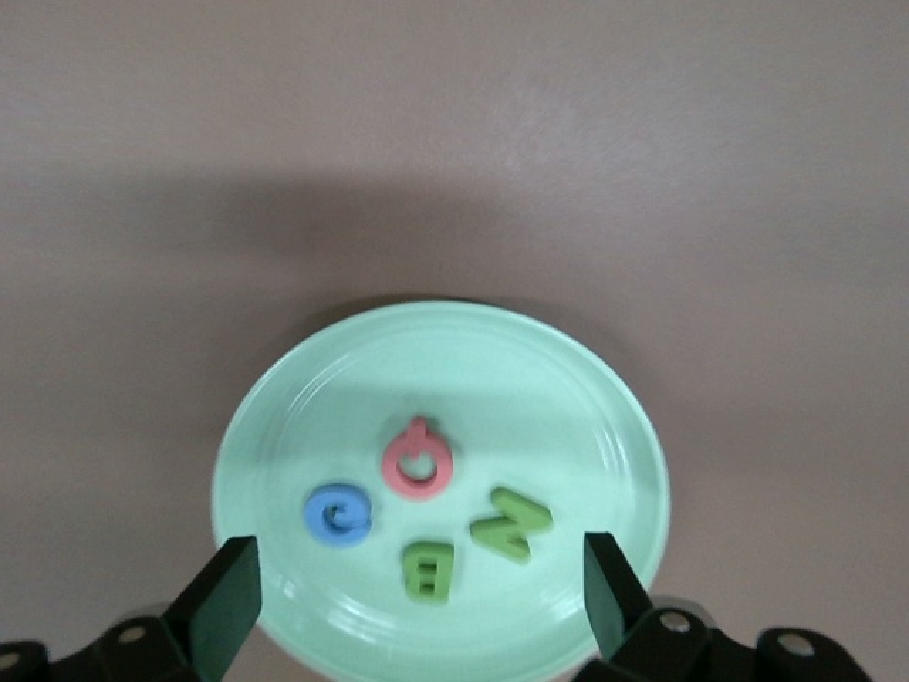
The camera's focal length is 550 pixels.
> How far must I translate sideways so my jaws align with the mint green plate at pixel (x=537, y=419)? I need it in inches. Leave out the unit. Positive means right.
+1.9
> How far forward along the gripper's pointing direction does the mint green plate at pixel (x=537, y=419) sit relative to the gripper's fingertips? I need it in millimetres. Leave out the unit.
90
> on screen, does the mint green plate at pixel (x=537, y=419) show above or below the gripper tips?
above
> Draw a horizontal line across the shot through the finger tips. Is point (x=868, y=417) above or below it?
above
